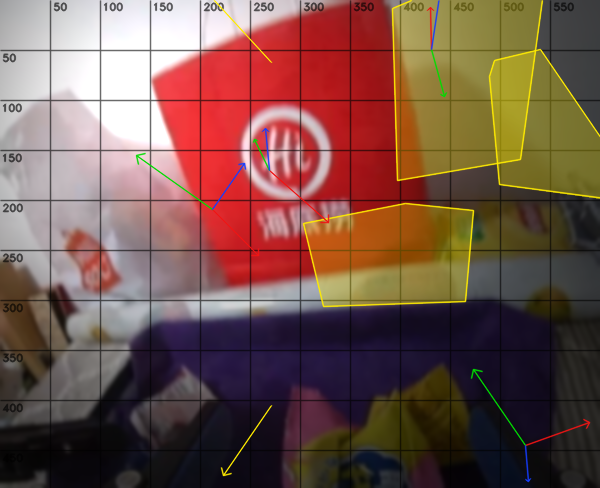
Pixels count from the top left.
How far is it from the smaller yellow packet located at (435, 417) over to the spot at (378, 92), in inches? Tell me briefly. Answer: It comes to 8.9 inches.
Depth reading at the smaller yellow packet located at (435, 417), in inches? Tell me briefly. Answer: 5.8 inches from the camera.
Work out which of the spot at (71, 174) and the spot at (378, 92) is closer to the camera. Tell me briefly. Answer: The spot at (378, 92) is closer to the camera.
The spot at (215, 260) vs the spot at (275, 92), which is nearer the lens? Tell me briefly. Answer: The spot at (275, 92), by the look of it.
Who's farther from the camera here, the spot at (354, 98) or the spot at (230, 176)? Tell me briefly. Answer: The spot at (230, 176) sits farther back.
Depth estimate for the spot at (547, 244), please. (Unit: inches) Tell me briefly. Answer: Close to 11.0 inches.
